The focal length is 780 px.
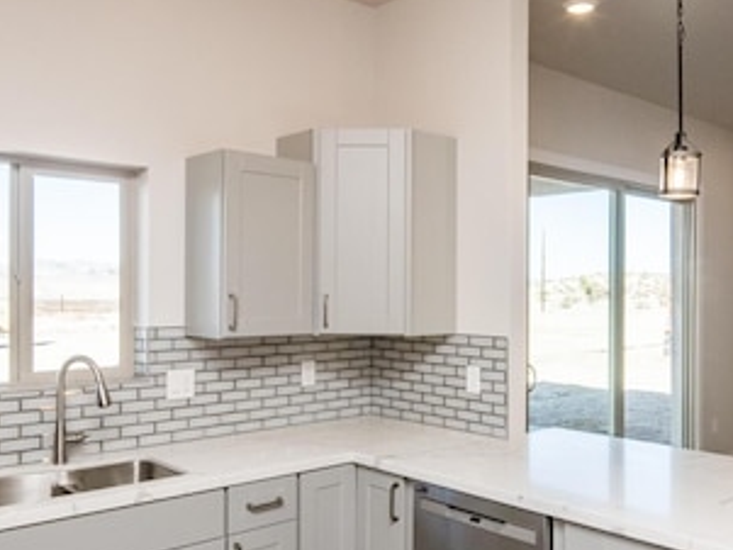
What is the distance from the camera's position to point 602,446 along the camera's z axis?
3.13 metres

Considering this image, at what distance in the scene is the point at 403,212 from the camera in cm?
332

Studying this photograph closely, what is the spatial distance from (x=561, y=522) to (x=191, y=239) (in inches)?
72.7

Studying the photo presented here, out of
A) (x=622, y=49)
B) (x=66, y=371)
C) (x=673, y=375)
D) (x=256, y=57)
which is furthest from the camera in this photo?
(x=673, y=375)

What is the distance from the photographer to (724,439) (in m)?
6.63

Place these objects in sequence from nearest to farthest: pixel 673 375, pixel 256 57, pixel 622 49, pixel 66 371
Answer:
pixel 66 371 < pixel 256 57 < pixel 622 49 < pixel 673 375

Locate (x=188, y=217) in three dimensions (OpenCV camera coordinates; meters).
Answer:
(-0.73, -0.23, 3.28)

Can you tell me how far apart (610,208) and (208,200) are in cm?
342

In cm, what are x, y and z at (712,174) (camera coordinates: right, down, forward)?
(292, -84, 662)

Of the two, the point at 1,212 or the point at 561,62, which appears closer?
the point at 1,212

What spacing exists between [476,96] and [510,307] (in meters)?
0.93

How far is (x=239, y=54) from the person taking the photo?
353 cm

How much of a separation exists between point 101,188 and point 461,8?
5.70ft

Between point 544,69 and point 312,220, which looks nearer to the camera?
point 312,220

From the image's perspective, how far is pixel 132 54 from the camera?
10.5 feet

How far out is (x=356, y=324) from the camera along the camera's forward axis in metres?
3.34

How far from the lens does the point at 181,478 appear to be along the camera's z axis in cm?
254

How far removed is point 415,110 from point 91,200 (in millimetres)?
1526

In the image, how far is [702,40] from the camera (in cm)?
452

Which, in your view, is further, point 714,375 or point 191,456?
point 714,375

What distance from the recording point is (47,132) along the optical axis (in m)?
2.94

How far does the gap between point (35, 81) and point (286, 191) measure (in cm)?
99

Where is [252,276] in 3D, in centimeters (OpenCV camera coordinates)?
(-46, 1, 316)
